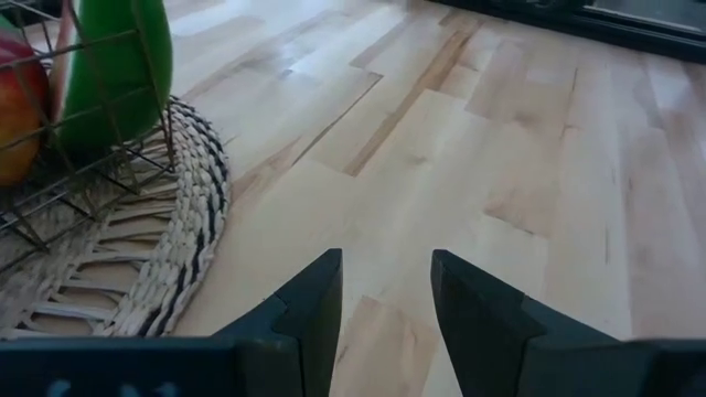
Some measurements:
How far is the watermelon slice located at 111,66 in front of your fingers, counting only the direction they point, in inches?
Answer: Around 3.3 inches forward.
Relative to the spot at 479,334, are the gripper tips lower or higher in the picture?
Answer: In the picture, the gripper tips appear higher than the spot at 479,334.
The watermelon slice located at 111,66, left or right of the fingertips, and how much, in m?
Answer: I'd say 0.127 meters left.
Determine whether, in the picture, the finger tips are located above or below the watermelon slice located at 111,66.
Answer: In the picture, the finger tips are below the watermelon slice located at 111,66.
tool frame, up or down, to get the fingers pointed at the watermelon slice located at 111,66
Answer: Go up.
